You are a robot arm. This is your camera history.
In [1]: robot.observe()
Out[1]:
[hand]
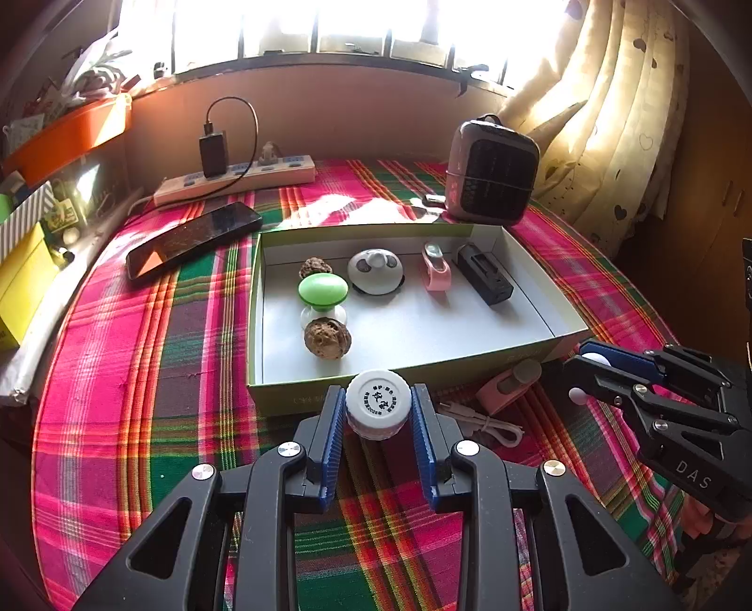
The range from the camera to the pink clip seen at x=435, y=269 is 23.1 centimeters.
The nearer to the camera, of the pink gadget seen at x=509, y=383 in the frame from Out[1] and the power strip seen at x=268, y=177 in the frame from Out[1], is the pink gadget.
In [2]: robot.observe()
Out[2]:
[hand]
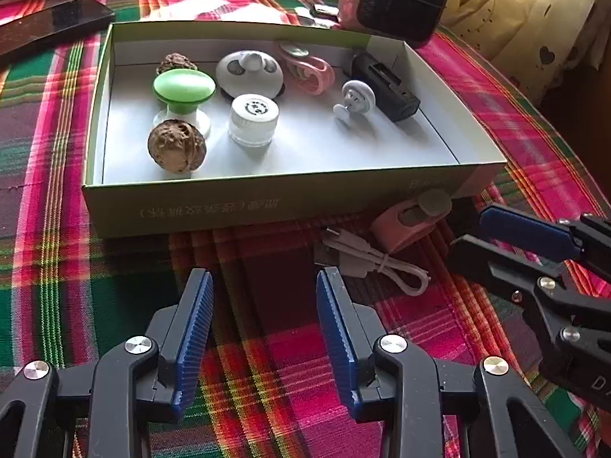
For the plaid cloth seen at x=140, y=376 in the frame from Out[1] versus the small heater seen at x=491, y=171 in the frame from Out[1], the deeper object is the small heater.
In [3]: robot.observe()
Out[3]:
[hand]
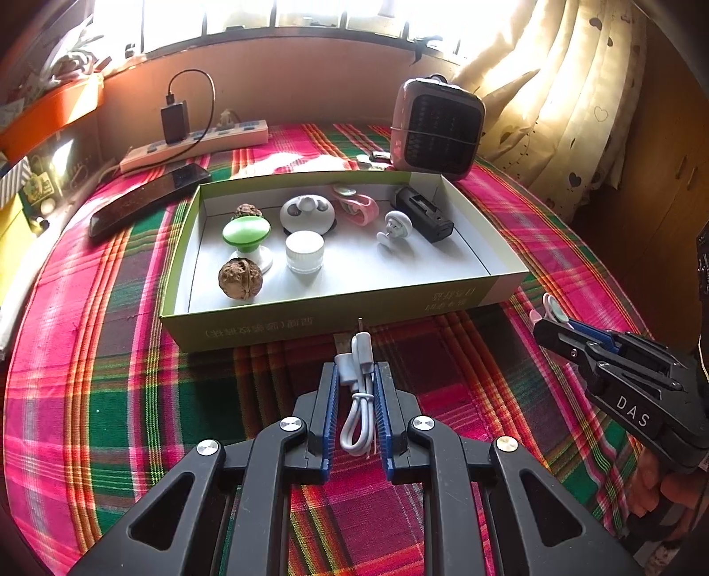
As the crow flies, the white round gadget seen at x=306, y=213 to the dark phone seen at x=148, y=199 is 19.4 centimeters.
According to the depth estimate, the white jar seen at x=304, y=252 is 17.7 centimeters from the camera.
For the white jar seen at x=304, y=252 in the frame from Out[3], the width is 2.6 centimeters.
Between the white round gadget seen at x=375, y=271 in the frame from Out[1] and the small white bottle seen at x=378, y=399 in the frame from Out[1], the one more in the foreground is the small white bottle.
